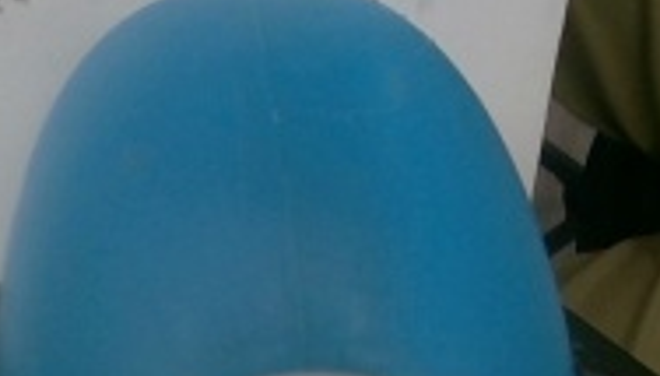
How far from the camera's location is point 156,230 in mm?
80

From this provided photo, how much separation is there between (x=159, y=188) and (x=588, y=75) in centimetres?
36.8

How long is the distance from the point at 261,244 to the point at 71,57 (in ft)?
0.516

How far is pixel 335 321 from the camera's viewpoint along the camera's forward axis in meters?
0.076

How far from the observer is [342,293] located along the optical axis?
3.06 inches

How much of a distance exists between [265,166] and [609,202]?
473mm

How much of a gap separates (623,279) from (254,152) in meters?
0.376

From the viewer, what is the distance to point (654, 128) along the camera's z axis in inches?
17.08

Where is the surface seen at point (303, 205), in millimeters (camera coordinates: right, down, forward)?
(-3, 2, 81)

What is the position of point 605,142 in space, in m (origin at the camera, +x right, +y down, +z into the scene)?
(0.167, -0.026, 0.523)

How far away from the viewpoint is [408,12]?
0.231 metres

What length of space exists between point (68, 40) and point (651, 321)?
12.33 inches

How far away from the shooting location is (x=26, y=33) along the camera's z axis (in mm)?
212

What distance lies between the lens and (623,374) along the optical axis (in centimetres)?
9.0

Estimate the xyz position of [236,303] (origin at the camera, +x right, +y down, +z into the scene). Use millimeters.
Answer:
(-9, 12, 75)

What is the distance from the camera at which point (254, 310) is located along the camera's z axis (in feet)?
0.247

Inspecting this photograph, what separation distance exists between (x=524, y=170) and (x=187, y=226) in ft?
0.573

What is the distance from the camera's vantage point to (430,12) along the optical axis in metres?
0.232
